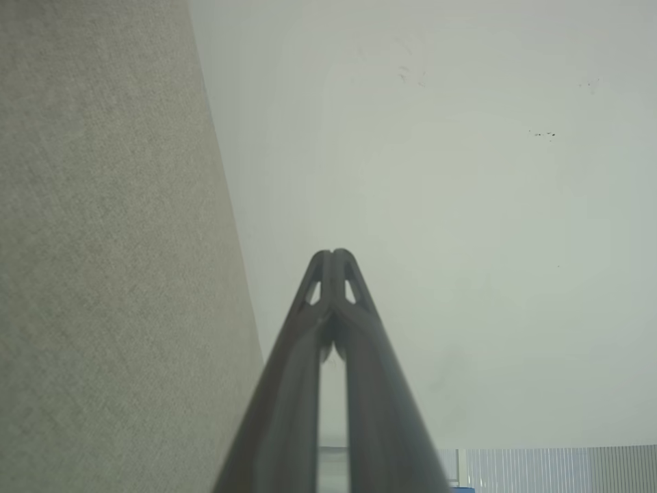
| estimated 3D distance, pixel (x=580, y=330) to pixel (x=501, y=133) | 62.4 cm |
| estimated 3D distance, pixel (x=433, y=244) to pixel (x=570, y=374) | 57.3 cm |
| estimated 3D distance, pixel (x=262, y=217) to pixel (x=569, y=426) | 103.4 cm |
| pixel (x=501, y=133) depth value | 55.4 cm |
| pixel (x=262, y=217) distance to camera | 66.2 cm |
| depth to pixel (x=570, y=374) | 85.9 cm |
| farther from viewpoint pixel (x=556, y=58) vs pixel (x=580, y=330) | pixel (x=580, y=330) |
